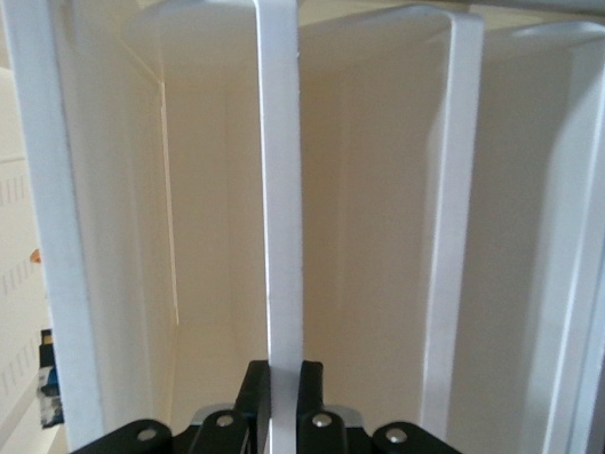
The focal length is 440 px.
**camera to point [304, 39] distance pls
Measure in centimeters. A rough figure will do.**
It's about 19 cm away.

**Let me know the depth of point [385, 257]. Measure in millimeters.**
It's about 213 mm away.

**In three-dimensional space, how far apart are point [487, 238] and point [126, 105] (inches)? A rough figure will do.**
Just about 8 in.

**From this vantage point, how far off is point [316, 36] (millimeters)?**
187 mm, roughly.

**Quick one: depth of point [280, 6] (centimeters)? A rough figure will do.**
Around 13 cm.

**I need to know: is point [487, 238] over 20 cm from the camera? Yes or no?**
Yes

